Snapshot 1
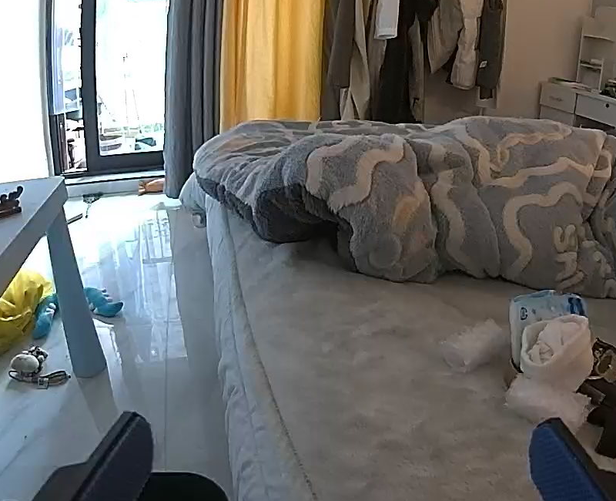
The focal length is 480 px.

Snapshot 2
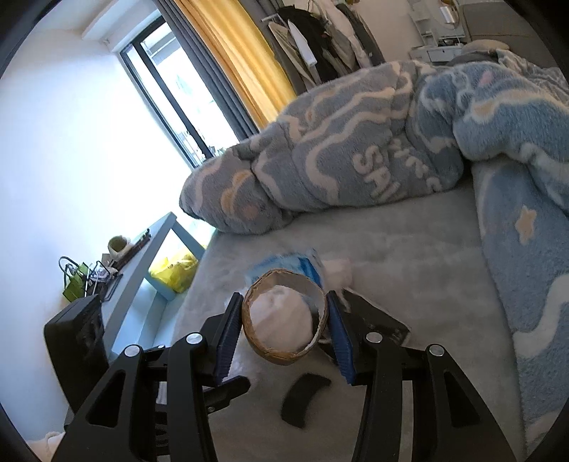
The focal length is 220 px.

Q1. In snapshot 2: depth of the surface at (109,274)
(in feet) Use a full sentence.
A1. The camera's distance to the surface at (109,274) comes out to 2.2 feet.

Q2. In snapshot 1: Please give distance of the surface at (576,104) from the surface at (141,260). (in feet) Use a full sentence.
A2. distance from the surface at (576,104) to the surface at (141,260) is roughly 7.3 feet

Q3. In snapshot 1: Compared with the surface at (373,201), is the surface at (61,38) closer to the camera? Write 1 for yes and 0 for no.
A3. 0

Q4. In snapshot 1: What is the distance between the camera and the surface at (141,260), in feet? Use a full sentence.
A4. The surface at (141,260) appears at a camera distance of 5.1 feet.

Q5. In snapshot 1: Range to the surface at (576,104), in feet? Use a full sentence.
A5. The estimated depth of the surface at (576,104) from the camera is 7.1 feet.

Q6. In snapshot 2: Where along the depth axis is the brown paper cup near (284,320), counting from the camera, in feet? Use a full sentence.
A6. The brown paper cup near (284,320) is at a depth of 0.5 feet.

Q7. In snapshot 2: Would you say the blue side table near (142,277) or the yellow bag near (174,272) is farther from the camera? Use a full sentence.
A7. For the blue side table near (142,277) versus the yellow bag near (174,272), the deeper object is the yellow bag.

